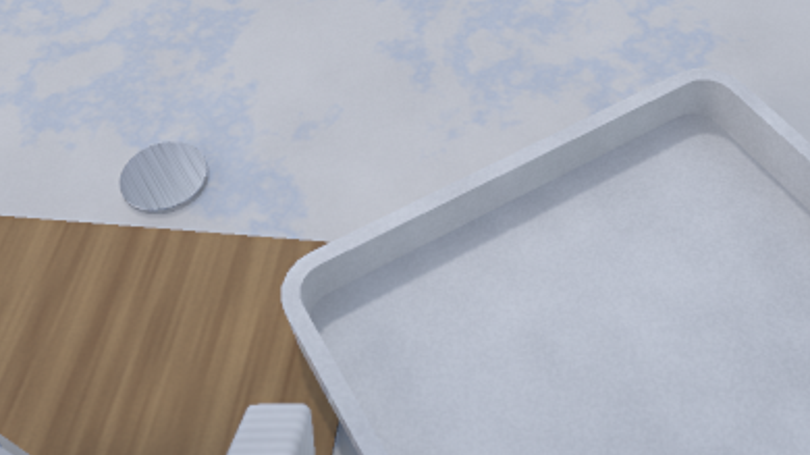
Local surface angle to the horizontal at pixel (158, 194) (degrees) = 0 deg
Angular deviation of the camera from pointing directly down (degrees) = 35 deg
